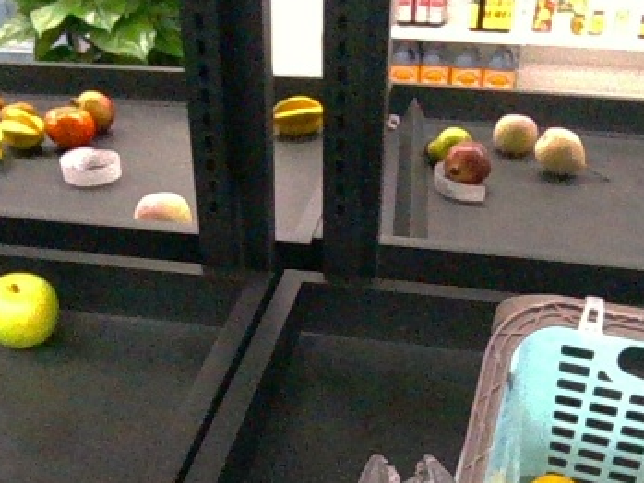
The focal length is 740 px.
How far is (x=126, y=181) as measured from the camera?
4.157 feet

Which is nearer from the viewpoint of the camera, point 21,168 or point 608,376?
point 608,376

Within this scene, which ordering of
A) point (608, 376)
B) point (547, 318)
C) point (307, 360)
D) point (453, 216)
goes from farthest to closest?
point (453, 216), point (307, 360), point (608, 376), point (547, 318)

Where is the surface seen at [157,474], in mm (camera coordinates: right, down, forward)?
(-132, 187, 576)

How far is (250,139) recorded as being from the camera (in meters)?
0.82

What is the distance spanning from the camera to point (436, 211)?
3.837 ft

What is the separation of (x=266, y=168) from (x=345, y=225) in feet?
0.36

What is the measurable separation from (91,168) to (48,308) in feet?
1.58

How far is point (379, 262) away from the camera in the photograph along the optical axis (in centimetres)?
91.2

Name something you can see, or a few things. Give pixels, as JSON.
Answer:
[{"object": "white zip tie", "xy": [591, 318]}]

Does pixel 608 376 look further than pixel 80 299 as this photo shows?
No

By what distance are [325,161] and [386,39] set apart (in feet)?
0.46

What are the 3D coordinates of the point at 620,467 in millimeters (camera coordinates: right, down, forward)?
(243, 183, 576)

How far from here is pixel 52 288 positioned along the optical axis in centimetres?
89.5

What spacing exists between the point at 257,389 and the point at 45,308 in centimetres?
29.5

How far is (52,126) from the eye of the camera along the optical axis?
1.39 meters

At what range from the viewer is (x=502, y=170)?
4.340 ft

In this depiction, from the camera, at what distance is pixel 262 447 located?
68.9 centimetres
